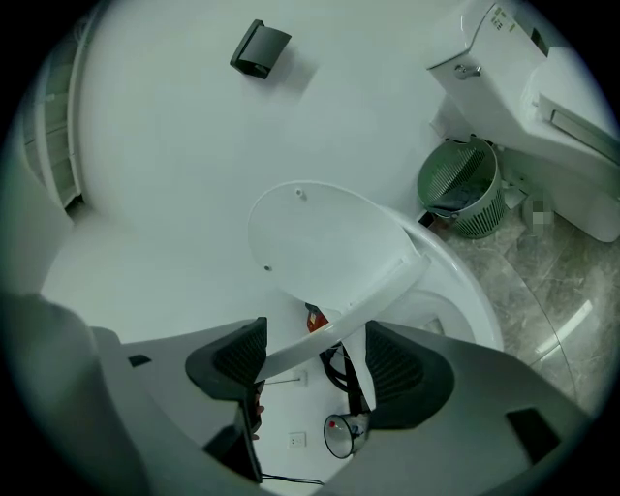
more remote of pixel [397, 247] and pixel [245, 306]	pixel [245, 306]
pixel [387, 261] z distance from camera	34.6 cm
depth order pixel [431, 220] vs pixel [316, 134] - farther	pixel [431, 220]
direct distance pixel [431, 220]–pixel [316, 134]	74.4 cm
greater camera distance (pixel [356, 218], pixel [370, 154])	pixel [370, 154]
Euclidean distance pixel [387, 261] to pixel [370, 154]	43.8 cm
pixel [245, 306] ↔ pixel [397, 247] distance	88.2 cm
